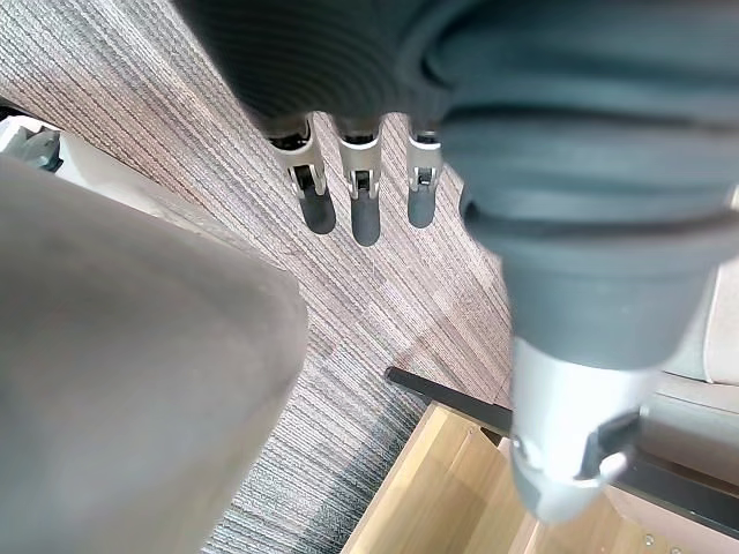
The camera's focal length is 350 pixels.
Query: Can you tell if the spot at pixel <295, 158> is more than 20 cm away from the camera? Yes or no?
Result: no
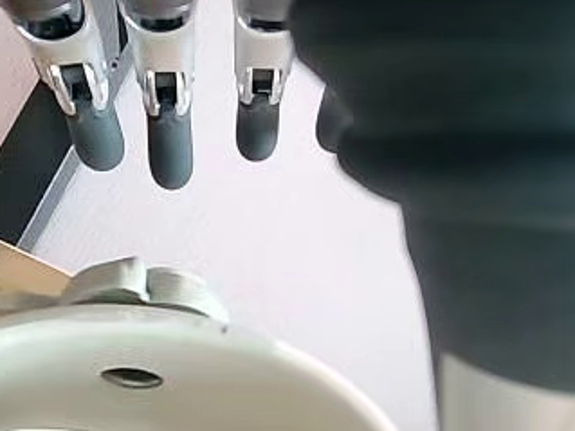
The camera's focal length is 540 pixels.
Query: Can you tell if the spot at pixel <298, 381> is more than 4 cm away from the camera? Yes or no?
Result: yes
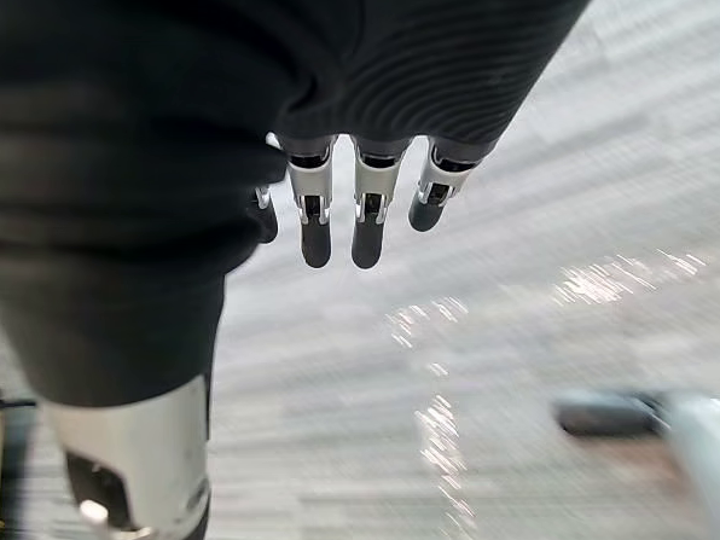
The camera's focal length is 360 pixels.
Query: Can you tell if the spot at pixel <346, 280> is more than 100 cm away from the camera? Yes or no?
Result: no
